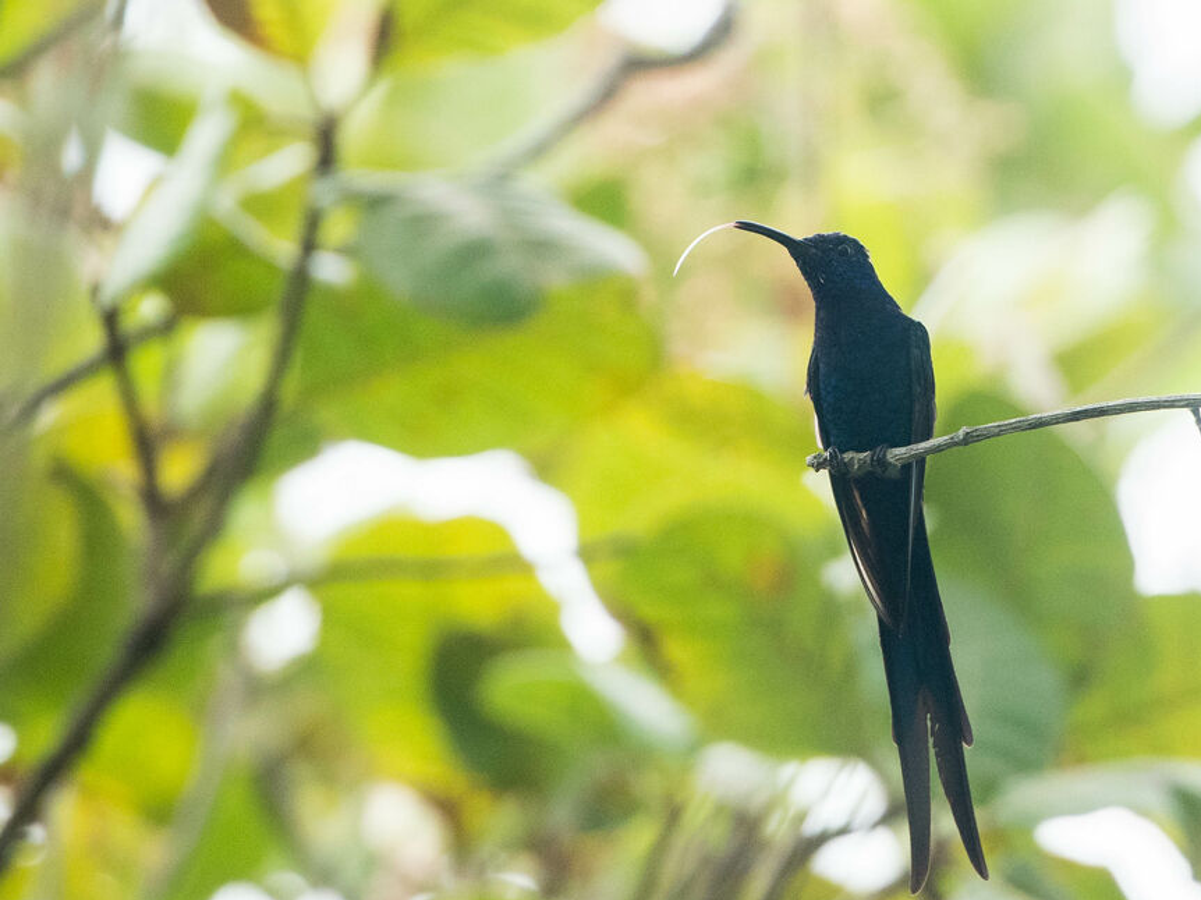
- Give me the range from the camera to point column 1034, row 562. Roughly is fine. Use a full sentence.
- The z-distance from the camera to point column 1034, row 562 is 23 inches.
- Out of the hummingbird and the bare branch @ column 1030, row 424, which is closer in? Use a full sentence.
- Between the hummingbird and the bare branch @ column 1030, row 424, the one that comes first in depth is the bare branch.
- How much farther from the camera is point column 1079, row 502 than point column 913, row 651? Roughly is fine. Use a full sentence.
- The distance from the camera to point column 1079, row 502 exceeds that to point column 913, row 651 by 7 inches.
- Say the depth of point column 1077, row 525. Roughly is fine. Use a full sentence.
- Relative to the camera, point column 1077, row 525 sits at a depth of 23 inches.
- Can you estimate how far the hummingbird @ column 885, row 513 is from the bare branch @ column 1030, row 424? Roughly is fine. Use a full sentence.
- The direct distance between the bare branch @ column 1030, row 424 and the hummingbird @ column 885, row 513 works out to 3 inches.
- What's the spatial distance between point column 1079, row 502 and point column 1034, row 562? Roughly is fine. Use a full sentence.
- The vector from point column 1079, row 502 to point column 1034, row 562 has a length of 1 inch.
